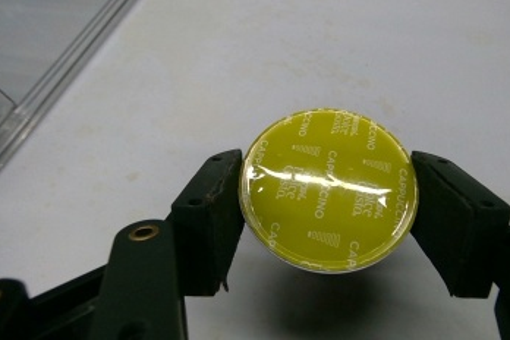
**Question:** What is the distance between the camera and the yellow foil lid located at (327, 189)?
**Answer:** 8.1 centimeters

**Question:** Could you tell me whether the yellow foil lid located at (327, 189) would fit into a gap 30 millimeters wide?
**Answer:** No

